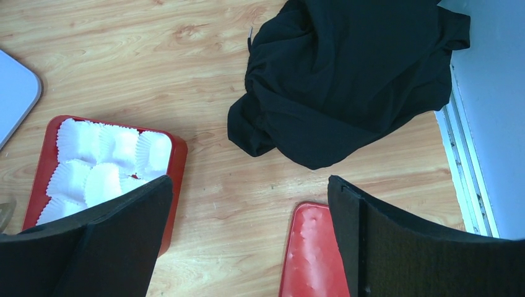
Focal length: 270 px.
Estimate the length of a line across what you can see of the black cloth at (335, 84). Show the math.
True span ≈ 31.7 cm
Edge pixels: (245, 84), (451, 84)
Apparent span = 451 - 245 = 206 px
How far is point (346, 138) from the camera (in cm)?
35.0
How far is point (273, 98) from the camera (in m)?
0.334
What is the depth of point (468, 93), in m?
0.441
